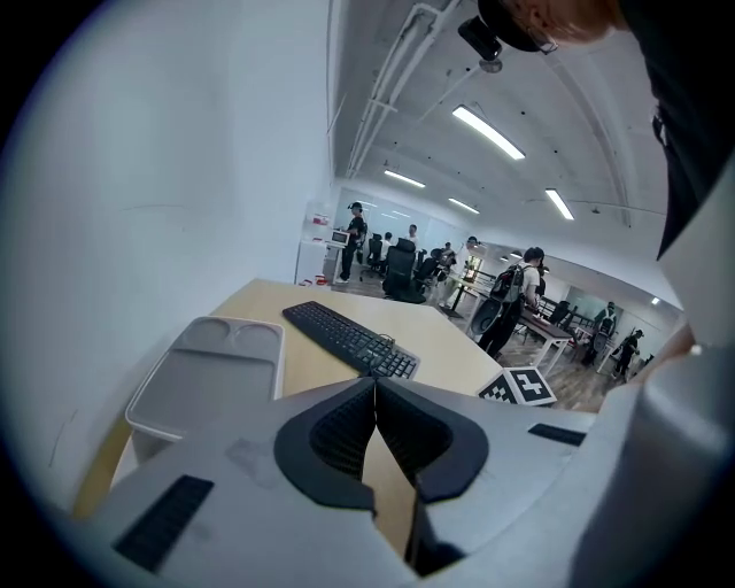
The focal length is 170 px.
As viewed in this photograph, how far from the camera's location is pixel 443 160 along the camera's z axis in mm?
3591

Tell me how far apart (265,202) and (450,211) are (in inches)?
220.14

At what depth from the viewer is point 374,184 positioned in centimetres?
445.8

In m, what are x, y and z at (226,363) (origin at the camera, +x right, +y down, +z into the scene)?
(-0.217, 0.104, 0.208)

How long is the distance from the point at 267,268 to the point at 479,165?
16.304 ft

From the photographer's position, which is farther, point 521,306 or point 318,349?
point 521,306

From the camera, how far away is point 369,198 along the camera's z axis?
4.569 meters

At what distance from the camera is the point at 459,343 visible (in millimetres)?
645

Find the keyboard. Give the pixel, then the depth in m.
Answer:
[350, 340], 0.468 m

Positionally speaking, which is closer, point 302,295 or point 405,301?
point 302,295

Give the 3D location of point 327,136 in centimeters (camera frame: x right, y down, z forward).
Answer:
(-48.4, -180.2, 153.1)

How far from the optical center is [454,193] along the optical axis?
4616 mm

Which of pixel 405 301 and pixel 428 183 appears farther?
pixel 428 183

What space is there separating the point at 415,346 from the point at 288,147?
1.116 meters

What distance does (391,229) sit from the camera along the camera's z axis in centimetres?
491.0

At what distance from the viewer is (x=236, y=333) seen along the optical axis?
26.9 cm

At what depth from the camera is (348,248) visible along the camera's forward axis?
10.806ft

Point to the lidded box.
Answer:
(213, 385)

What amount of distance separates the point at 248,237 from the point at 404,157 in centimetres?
523.2
